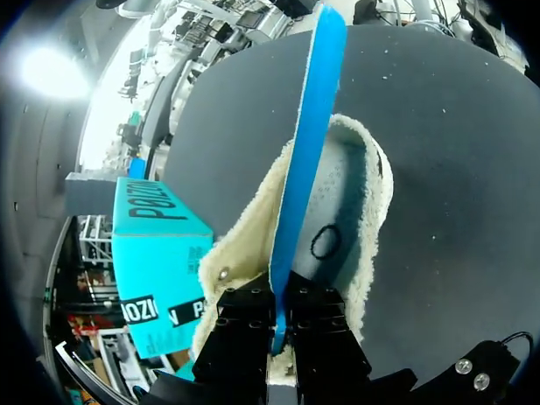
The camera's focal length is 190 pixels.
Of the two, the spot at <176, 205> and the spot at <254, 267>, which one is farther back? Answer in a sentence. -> The farther one is the spot at <176, 205>.
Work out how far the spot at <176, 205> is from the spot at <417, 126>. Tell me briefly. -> Looks like 39.4 cm.
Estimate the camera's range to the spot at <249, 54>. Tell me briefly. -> 28.1 cm.
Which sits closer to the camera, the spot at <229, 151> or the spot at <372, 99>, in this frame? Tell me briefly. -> The spot at <372, 99>, it seems.
